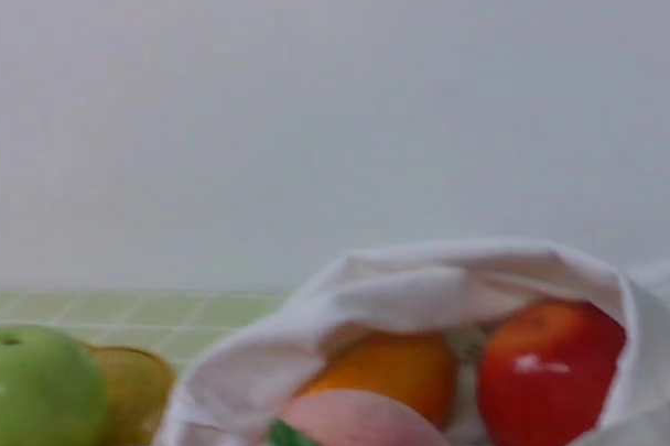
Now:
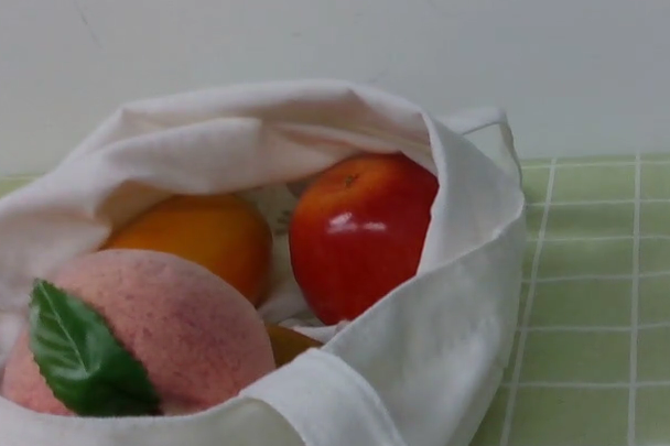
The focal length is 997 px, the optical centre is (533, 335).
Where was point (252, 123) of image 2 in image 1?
[458, 272]
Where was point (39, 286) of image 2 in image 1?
[274, 424]
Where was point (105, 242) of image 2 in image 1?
[319, 374]
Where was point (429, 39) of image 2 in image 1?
[608, 183]
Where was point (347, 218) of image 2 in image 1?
[533, 359]
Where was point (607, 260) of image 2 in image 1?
out of view
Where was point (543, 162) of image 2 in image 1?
out of view
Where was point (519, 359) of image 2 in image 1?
out of view
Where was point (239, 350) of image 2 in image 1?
out of view
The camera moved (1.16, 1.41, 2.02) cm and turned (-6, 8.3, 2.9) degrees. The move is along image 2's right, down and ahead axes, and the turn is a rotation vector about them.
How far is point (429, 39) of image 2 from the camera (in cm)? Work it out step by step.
Match in image 1: (608, 183)
Lens distortion: small
With the camera's turn undone = (608, 183) rotated by (6, -8.3, -2.9) degrees = (453, 74)
Disparity in y = 74 - 39 = 35 px
Pixels from centre = 74 - 335 = -261 px
Depth = (focal length * move down - pixels from centre * move ahead) / disparity = (997 * 1.41 - (-261) * 2.02) / 35 = (1405.77 - (-527.22)) / 35 = 1932.99 / 35 = 55.2 cm
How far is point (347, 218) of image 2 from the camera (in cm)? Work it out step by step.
Match in image 1: (533, 359)
Lens distortion: small
With the camera's turn undone = (533, 359) rotated by (6, -8.3, -2.9) degrees = (386, 258)
Disparity in y = 258 - 218 = 40 px
Pixels from centre = 258 - 335 = -77 px
Depth = (focal length * move down - pixels from centre * move ahead) / disparity = (997 * 1.41 - (-77) * 2.02) / 40 = (1405.77 - (-155.54)) / 40 = 1561.31 / 40 = 39.0 cm
